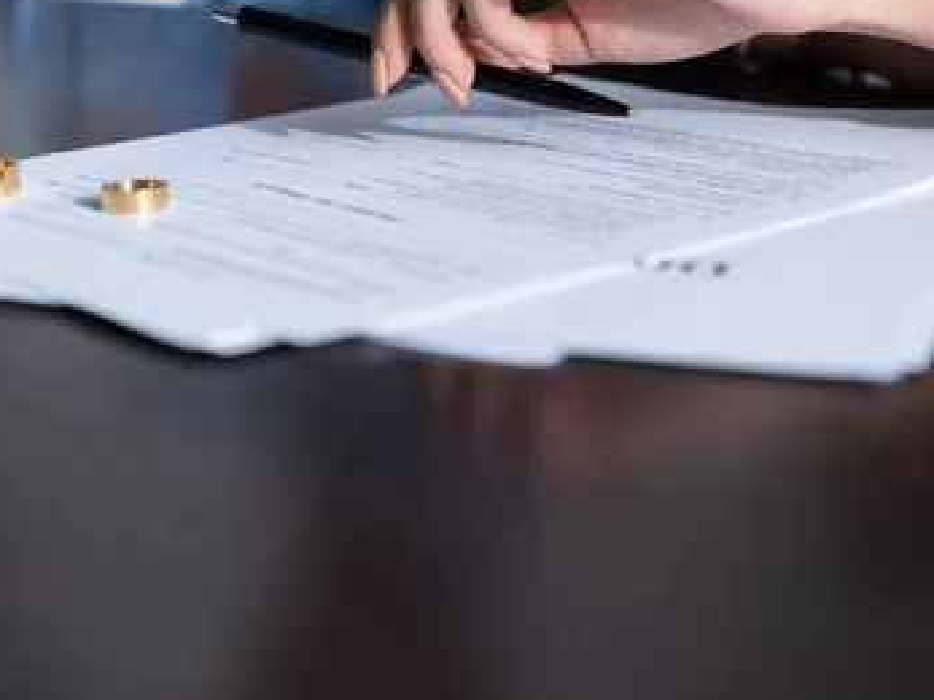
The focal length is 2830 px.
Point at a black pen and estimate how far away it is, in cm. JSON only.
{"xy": [418, 71], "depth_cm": 99.3}
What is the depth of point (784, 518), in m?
0.71
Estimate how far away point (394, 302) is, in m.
0.79
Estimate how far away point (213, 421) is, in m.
0.75
